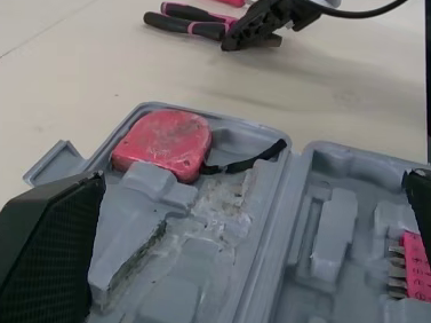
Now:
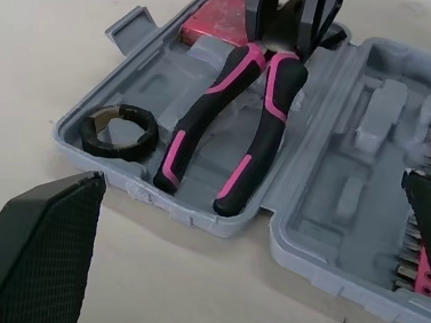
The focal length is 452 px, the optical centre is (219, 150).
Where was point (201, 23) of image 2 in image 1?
[133, 148]
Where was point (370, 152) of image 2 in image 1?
[330, 281]
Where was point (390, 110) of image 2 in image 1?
[342, 227]
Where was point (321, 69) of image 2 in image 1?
[265, 185]
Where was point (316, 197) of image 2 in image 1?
out of view
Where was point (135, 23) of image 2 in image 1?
[57, 161]
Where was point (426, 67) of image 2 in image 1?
[371, 167]
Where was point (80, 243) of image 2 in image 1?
on the gripper
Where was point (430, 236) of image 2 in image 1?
on the gripper
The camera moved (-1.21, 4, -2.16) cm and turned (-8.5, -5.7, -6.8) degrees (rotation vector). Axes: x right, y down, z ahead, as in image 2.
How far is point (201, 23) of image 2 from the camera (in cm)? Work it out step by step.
In image 1: (133, 148)
Lens distortion: small
Without the rotation = (133, 148) rotated by (8.5, 5.7, 6.8) degrees = (183, 73)
Parallax in y = 73 − 23 = 50 px
Pixels from centre = 73 − 150 = -77 px
Depth = (focal length × move down − pixels from centre × move ahead) / parallax = (452 × 4 − (-77) × (-2.16)) / 50 = (1808 − 166.32) / 50 = 1641.68 / 50 = 32.8 cm
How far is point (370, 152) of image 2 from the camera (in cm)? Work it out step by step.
In image 1: (330, 281)
Lens distortion: small
Without the rotation = (330, 281) rotated by (8.5, 5.7, 6.8) degrees = (362, 228)
Parallax in y = 228 − 152 = 76 px
Pixels from centre = 228 − 150 = 78 px
Depth = (focal length × move down − pixels from centre × move ahead) / parallax = (452 × 4 − 78 × (-2.16)) / 76 = (1808 − (-168.48)) / 76 = 1976.48 / 76 = 26.0 cm
